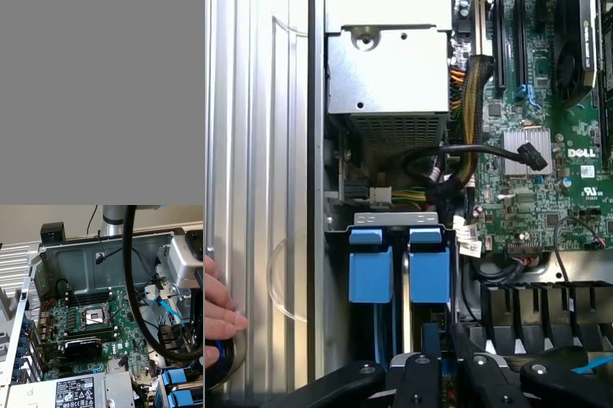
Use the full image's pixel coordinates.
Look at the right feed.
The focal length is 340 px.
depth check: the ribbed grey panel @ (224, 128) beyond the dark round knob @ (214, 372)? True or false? true
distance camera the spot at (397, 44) 6.9 inches
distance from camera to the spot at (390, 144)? 9.1 inches
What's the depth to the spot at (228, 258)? 13.4 inches
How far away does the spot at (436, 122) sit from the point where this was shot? 7.4 inches
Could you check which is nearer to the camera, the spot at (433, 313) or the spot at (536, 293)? the spot at (433, 313)
